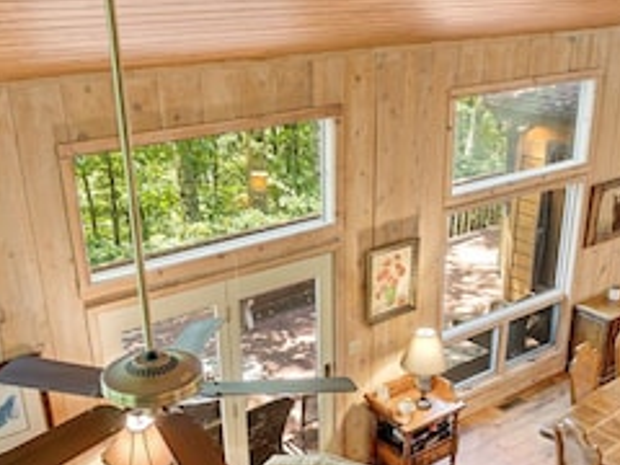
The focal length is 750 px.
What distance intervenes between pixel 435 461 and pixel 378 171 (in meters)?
2.39

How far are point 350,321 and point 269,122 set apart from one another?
1636mm

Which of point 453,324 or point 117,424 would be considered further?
point 453,324

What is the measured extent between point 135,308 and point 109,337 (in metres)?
0.23

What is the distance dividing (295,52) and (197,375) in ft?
10.2

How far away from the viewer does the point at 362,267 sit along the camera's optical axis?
18.1ft

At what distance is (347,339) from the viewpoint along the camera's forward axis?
18.2 feet

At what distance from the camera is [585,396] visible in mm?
5529

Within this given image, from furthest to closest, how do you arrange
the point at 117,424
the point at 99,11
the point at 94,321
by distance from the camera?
the point at 94,321 → the point at 99,11 → the point at 117,424

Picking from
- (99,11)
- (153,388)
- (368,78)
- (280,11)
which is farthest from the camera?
(368,78)

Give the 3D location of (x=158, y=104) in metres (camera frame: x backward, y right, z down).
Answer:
(-4.32, -0.82, -0.68)

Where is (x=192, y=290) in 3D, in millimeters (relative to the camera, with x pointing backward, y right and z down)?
(-4696, -717, 379)

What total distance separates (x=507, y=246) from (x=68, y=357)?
4.44 m

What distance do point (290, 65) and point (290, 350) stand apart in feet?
9.12

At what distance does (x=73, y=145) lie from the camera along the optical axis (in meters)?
4.11

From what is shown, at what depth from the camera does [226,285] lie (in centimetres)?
483

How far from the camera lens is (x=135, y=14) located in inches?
121

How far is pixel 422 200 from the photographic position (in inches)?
226

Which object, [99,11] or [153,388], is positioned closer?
[153,388]

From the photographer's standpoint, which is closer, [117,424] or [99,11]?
[117,424]

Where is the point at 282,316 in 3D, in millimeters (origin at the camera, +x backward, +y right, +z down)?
(-6066, -207, 699)

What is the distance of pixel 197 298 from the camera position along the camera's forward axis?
4724 millimetres

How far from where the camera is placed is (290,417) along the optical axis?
568 cm
